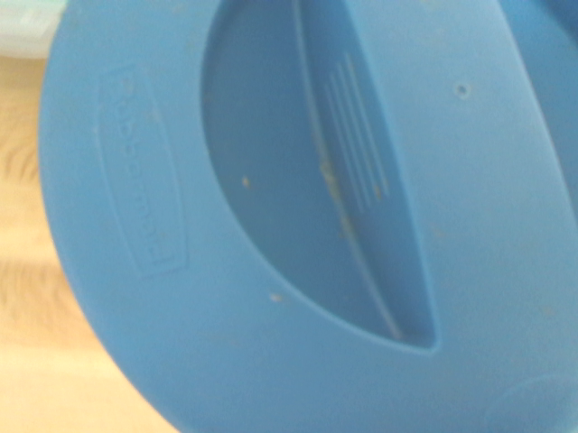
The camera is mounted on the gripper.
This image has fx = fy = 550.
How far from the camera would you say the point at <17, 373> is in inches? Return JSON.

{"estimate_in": 13}

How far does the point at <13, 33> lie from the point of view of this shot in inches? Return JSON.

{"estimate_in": 14}

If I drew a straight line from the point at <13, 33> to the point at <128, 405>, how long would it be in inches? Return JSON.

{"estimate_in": 10}

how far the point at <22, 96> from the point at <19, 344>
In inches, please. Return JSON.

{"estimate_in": 6}

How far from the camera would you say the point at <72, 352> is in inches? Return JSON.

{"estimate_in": 13}

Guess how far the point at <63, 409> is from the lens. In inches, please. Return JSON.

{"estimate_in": 13}

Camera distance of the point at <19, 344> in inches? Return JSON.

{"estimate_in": 13}

